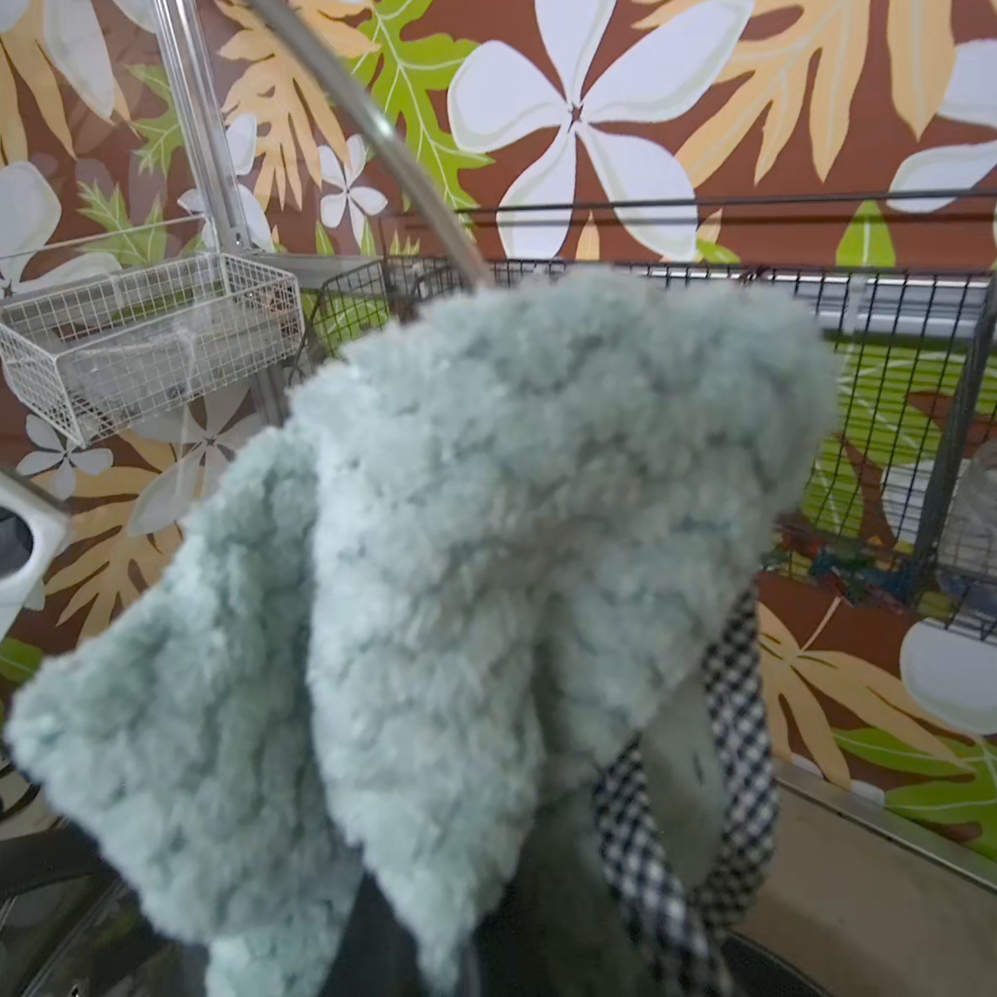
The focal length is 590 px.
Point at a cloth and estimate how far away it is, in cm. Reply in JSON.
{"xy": [454, 581], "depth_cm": 6.4}
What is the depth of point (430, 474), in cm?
6.3
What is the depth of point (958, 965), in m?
0.388
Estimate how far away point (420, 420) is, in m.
0.064
